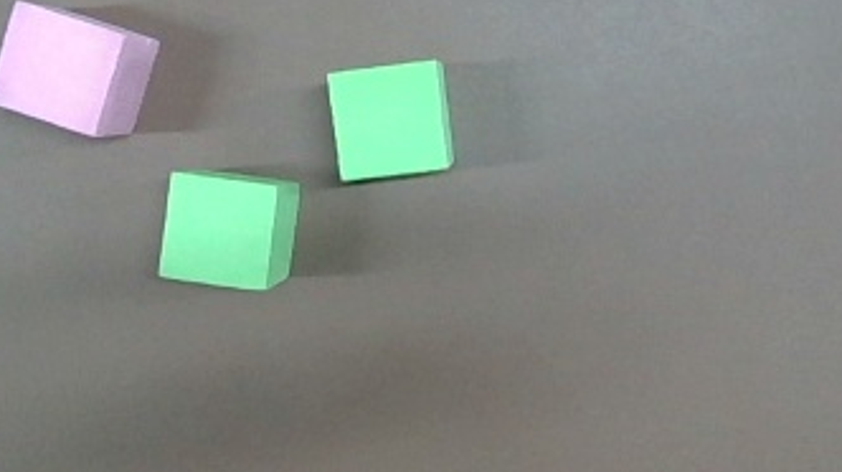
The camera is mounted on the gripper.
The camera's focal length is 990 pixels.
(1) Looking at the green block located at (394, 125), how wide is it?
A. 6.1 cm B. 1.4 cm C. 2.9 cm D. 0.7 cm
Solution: A. 6.1 cm
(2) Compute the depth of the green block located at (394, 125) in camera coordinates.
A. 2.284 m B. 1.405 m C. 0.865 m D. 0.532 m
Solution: D. 0.532 m
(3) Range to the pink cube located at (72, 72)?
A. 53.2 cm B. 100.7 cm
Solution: A. 53.2 cm
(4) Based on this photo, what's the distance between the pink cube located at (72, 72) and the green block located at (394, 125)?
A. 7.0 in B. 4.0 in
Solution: A. 7.0 in
